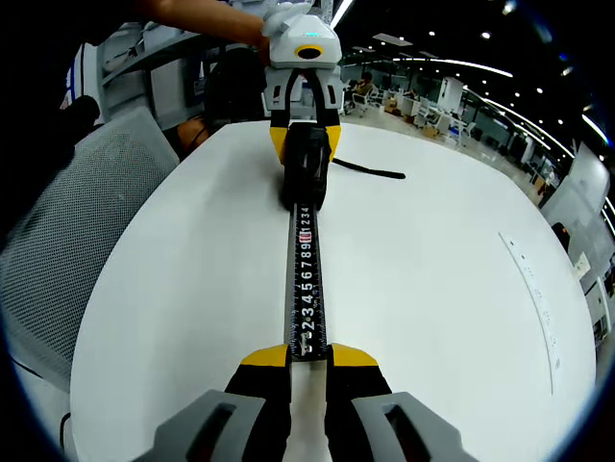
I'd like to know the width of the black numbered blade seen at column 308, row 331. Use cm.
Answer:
About 2.4 centimetres across.
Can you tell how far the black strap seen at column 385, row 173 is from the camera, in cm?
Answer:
Maybe 30.1 centimetres.
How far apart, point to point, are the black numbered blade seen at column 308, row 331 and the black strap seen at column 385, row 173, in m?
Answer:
Roughly 0.276 metres in a straight line.
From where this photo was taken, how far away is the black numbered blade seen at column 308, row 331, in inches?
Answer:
Roughly 5.0 inches from the viewpoint.
